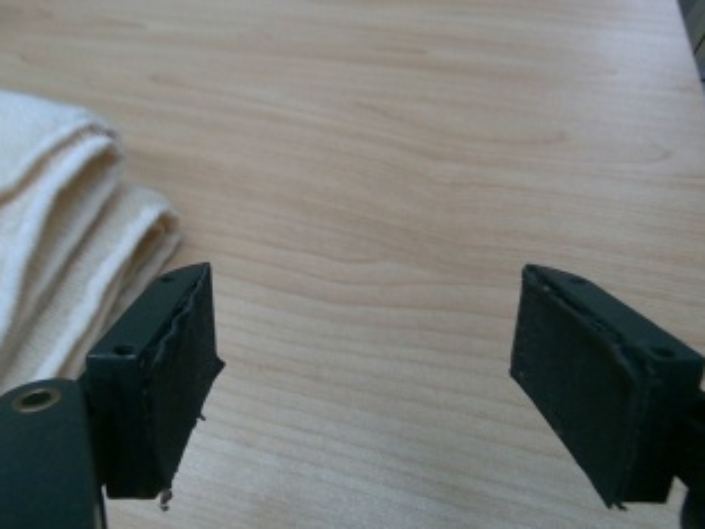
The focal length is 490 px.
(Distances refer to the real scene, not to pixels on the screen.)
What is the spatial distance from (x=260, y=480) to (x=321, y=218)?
0.328 ft

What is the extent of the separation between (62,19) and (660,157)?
0.354 meters

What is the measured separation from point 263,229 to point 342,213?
32 mm

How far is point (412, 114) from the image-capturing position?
23.7 cm

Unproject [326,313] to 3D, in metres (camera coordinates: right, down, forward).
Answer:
(-0.009, 0.016, 0.166)

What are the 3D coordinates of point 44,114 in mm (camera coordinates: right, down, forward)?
(-98, -48, 149)

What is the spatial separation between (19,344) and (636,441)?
146mm

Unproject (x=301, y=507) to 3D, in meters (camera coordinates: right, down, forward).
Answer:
(-0.013, 0.064, 0.127)

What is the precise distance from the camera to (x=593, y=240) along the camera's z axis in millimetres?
187

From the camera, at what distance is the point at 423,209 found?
197 millimetres

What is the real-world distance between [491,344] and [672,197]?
0.106m

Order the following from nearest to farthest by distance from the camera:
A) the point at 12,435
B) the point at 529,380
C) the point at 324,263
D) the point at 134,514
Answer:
the point at 12,435
the point at 529,380
the point at 134,514
the point at 324,263

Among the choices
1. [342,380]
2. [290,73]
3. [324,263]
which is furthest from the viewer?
[290,73]

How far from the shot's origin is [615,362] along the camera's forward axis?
0.237 feet

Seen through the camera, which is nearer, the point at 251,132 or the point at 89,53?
the point at 251,132

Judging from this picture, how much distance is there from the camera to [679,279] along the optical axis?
0.176 m

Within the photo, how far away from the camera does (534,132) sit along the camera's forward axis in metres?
0.228

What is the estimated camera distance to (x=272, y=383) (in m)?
0.150

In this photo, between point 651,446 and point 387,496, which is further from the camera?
point 387,496

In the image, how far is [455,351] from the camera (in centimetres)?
15.7

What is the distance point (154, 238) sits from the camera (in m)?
0.168

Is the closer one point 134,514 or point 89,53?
point 134,514

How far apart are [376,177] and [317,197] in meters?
0.027
